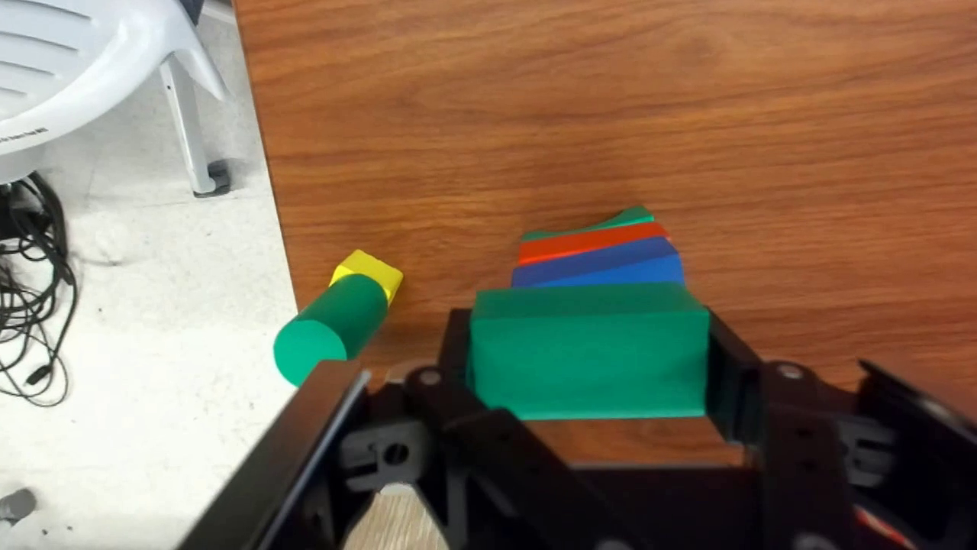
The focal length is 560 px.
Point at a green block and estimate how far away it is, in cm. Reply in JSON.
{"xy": [588, 352], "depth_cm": 14.7}
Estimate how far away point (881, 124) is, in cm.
26.6
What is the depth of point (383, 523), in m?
0.336
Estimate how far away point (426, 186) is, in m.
0.301
